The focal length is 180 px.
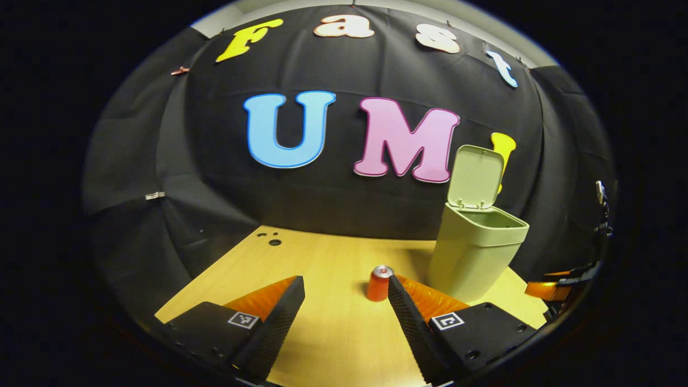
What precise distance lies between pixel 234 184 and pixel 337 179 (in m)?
0.447

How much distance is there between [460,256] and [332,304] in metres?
0.337

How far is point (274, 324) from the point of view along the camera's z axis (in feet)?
0.234

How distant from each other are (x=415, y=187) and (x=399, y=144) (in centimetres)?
19.0

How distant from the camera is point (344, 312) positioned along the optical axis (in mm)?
349

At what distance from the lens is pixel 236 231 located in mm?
740

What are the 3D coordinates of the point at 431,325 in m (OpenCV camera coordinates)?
(0.047, 0.079, 0.061)

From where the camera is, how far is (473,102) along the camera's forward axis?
1.503 ft

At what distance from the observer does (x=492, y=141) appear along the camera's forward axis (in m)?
0.490

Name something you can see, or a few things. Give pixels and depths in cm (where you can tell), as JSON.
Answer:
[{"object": "bin", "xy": [476, 250], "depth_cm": 27.5}, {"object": "can", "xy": [380, 282], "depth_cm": 37.2}, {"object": "table", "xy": [322, 352]}]

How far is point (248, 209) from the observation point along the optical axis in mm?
721

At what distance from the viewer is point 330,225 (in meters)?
0.731

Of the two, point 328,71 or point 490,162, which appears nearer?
point 490,162

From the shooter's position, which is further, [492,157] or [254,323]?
[492,157]

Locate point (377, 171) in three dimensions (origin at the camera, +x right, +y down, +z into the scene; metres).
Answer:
(0.118, -0.089, 0.618)

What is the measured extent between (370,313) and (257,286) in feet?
1.046

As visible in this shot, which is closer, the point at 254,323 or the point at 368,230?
the point at 254,323

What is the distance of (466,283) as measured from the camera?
11.84 inches
